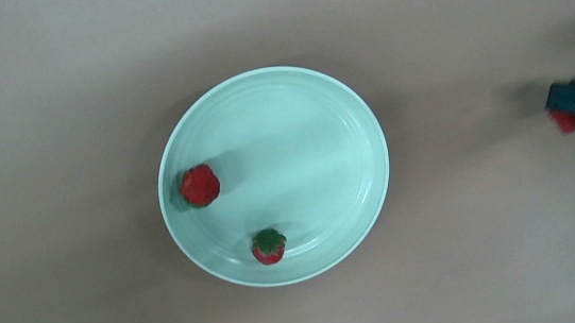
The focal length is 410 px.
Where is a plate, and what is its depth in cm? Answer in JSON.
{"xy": [293, 147], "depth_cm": 35.9}
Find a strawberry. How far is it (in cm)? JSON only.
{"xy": [199, 187], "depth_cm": 32.9}
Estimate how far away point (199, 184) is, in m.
0.329
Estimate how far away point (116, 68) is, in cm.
30.4
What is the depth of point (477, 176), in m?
0.424
